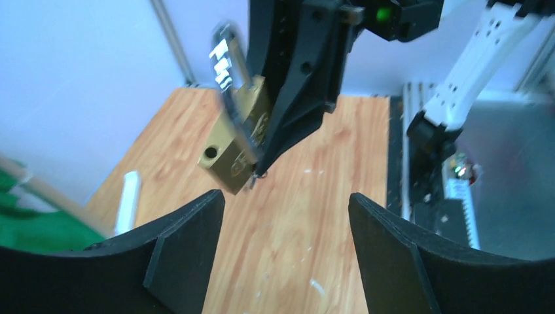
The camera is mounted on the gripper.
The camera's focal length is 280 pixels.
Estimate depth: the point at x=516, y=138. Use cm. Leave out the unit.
65.0
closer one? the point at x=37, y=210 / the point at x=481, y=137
point at x=37, y=210
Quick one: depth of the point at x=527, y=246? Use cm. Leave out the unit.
49.7
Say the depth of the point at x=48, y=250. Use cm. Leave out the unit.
50.2
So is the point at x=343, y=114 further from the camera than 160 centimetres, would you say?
no
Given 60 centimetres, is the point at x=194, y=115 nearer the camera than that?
no
